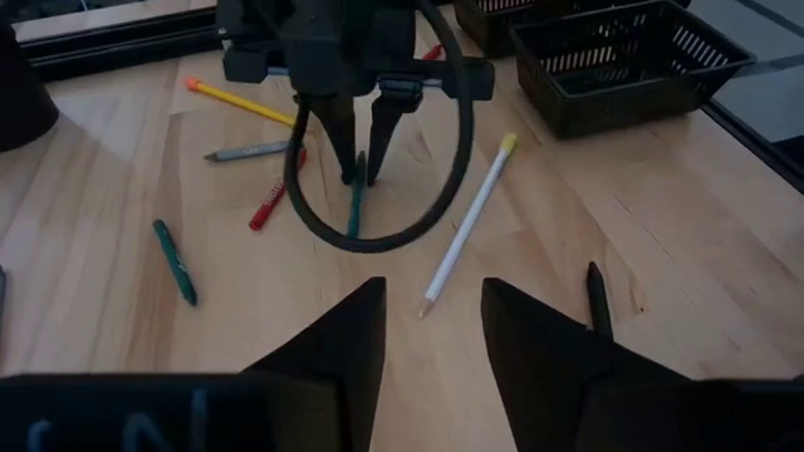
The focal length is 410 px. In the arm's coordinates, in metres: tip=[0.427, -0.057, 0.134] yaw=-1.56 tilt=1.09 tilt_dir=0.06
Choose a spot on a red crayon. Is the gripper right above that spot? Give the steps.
Red crayon: at (271, 201)
Spot straight below the gripper: (451, 442)
Offset right in the image ≈ -0.125 m
Offset up in the image ≈ 0.170 m
Image right, in the arm's axes = (cos(yaw), sin(yaw)) = (cos(-1.56), sin(-1.56)) = (0.011, -1.000)
Image up, in the arm's axes = (-sin(yaw), cos(yaw)) = (1.000, 0.011)
Move = offset right * image right + offset up * image up = -0.125 * (0.011, -1.000) + 0.170 * (1.000, 0.011) = (0.169, 0.127) m
Goal = tip + move = (0.427, -0.057) + (0.169, 0.127) = (0.596, 0.070) m
Distance to move = sqrt(0.169^2 + 0.127^2) = 0.211 m
Lined up (within 0.02 m)? 0.211 >= 0.02, so no
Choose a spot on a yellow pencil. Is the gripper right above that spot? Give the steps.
Yellow pencil: at (196, 86)
Spot straight below the gripper: (451, 442)
Offset right in the image ≈ -0.241 m
Offset up in the image ≈ 0.345 m
Image right, in the arm's axes = (cos(yaw), sin(yaw)) = (cos(-1.56), sin(-1.56)) = (0.011, -1.000)
Image up, in the arm's axes = (-sin(yaw), cos(yaw)) = (1.000, 0.011)
Move = offset right * image right + offset up * image up = -0.241 * (0.011, -1.000) + 0.345 * (1.000, 0.011) = (0.342, 0.245) m
Goal = tip + move = (0.427, -0.057) + (0.342, 0.245) = (0.769, 0.188) m
Distance to move = sqrt(0.342^2 + 0.245^2) = 0.421 m
Lined up (within 0.02 m)? 0.421 >= 0.02, so no
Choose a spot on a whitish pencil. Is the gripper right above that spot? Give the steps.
Whitish pencil: at (509, 142)
Spot straight below the gripper: (451, 442)
Offset right in the image ≈ 0.066 m
Offset up in the image ≈ 0.221 m
Image right, in the arm's axes = (cos(yaw), sin(yaw)) = (cos(-1.56), sin(-1.56)) = (0.011, -1.000)
Image up, in the arm's axes = (-sin(yaw), cos(yaw)) = (1.000, 0.011)
Move = offset right * image right + offset up * image up = 0.066 * (0.011, -1.000) + 0.221 * (1.000, 0.011) = (0.222, -0.064) m
Goal = tip + move = (0.427, -0.057) + (0.222, -0.064) = (0.649, -0.121) m
Distance to move = sqrt(0.222^2 + (-0.064)^2) = 0.231 m
Lined up (within 0.02 m)? 0.231 >= 0.02, so no
